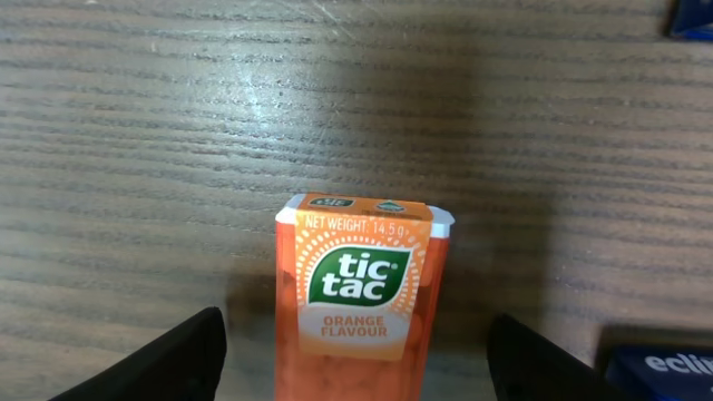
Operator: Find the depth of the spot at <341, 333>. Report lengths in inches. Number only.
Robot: 3.2
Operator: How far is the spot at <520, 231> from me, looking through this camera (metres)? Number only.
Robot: 0.092
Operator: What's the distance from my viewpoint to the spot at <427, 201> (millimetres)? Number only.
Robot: 91
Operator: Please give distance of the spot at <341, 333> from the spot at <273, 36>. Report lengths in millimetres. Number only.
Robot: 70
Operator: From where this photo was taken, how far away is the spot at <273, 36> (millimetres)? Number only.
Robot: 83
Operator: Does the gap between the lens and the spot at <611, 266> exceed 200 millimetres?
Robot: no
